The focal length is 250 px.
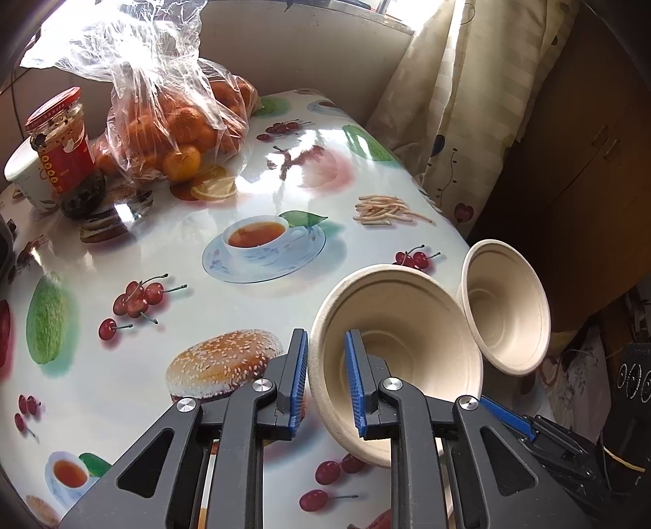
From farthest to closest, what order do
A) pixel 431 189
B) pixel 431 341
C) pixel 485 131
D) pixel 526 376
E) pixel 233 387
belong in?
1. pixel 431 189
2. pixel 485 131
3. pixel 526 376
4. pixel 431 341
5. pixel 233 387

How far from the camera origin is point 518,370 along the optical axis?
0.148 m

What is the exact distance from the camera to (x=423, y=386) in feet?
0.543

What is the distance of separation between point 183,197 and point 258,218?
0.276 ft

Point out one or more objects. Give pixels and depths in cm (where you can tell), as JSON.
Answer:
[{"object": "red-lidded jar", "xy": [65, 146]}, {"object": "curtain", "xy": [468, 101], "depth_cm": 28.8}, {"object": "white cup", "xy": [25, 175]}, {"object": "beige paper bowl", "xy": [407, 346], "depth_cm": 18.0}, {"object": "dark cabinet", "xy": [578, 162]}, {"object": "fruit-print cloth", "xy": [163, 244], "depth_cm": 18.5}]

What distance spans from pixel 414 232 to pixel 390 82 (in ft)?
1.456

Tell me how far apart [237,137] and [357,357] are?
10.14 inches

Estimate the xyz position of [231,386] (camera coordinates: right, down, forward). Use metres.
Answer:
(-0.063, 0.076, 0.149)

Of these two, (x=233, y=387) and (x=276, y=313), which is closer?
(x=233, y=387)

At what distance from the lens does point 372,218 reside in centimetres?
25.5

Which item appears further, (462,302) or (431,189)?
(431,189)

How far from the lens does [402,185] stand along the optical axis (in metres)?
0.289

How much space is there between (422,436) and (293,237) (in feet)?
0.632

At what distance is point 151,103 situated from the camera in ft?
0.526

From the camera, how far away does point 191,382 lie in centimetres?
14.2

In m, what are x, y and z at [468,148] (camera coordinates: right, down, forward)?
(0.253, -0.219, 0.345)

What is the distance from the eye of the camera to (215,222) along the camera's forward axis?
21.0cm

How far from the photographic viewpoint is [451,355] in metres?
0.161
